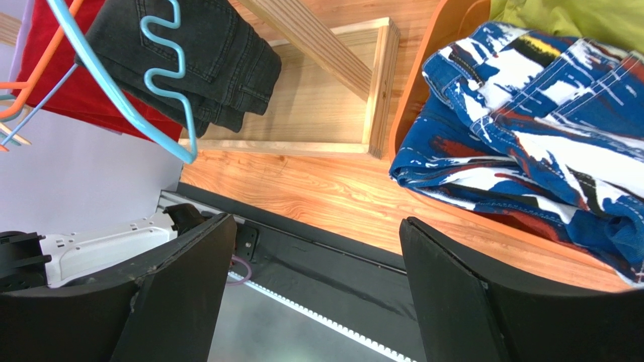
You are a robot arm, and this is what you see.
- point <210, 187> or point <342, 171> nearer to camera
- Point <342, 171>
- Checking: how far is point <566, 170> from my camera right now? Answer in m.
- Approx. 0.256 m
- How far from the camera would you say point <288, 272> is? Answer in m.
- Approx. 0.639 m
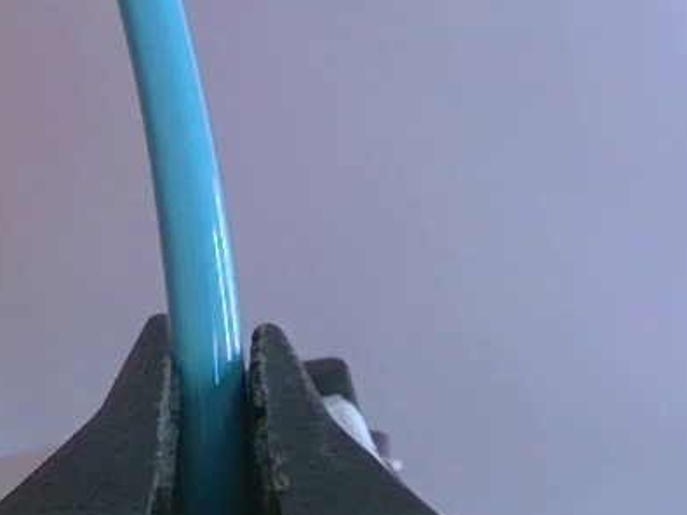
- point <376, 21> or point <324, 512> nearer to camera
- Point <324, 512>
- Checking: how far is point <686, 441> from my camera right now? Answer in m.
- Approx. 0.882 m
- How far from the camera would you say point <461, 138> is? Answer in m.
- Approx. 0.880 m
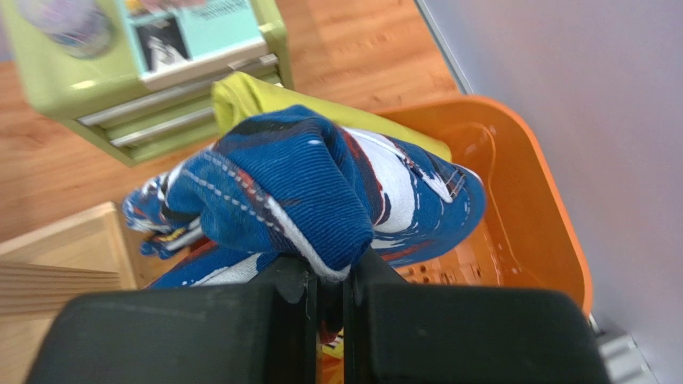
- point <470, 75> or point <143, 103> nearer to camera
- Point <143, 103>
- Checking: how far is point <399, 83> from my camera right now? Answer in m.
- Approx. 0.593 m
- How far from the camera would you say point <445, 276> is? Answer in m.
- Approx. 0.475 m
